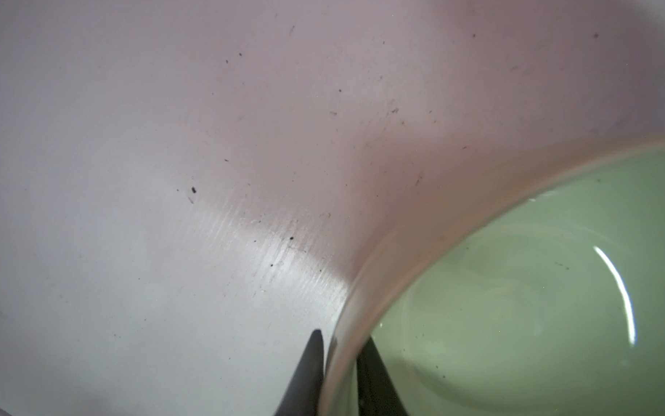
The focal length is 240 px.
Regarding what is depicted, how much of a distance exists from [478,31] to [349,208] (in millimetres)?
87

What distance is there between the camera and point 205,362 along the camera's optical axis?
0.147 metres

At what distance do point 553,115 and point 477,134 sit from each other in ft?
0.101

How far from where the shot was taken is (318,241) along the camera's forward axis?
124 mm

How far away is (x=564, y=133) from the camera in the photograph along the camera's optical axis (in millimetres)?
100

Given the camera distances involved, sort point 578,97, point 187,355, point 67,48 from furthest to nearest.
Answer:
point 187,355, point 67,48, point 578,97

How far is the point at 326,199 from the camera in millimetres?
118

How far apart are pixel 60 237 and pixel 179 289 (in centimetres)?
7.1

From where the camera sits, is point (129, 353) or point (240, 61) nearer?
point (240, 61)

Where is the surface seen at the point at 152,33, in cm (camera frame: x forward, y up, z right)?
(11.2, 7.3, -8.1)

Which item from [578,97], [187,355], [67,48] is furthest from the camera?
[187,355]

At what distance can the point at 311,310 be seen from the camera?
5.22 inches

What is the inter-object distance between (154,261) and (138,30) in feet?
0.343

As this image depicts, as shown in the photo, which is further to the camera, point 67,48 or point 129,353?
point 129,353

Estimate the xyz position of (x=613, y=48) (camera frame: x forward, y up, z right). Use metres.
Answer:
(0.092, 0.059, 0.111)

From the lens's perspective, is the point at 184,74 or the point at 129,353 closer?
the point at 184,74

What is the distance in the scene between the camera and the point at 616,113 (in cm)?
9.6

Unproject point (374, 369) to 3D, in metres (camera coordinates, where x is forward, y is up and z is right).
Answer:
(0.072, -0.045, 0.013)

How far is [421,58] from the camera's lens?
0.330 feet

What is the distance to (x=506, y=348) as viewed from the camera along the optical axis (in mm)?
118

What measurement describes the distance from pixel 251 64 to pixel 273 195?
5.6 centimetres

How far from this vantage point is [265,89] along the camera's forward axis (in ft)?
0.363
